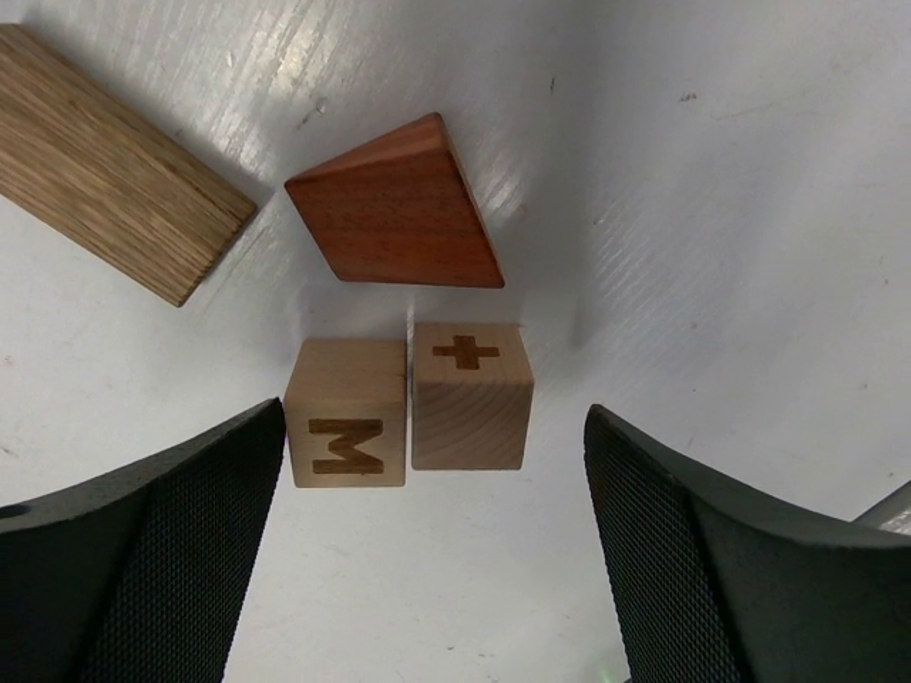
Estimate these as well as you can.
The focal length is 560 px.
What's the approach-axis offset to the oak plank located at (x=107, y=164) from the fingertips? Answer in cm. 2.3 centimetres
Does the oak plank located at (x=107, y=164) lie on the left-hand or right-hand side of the gripper? left
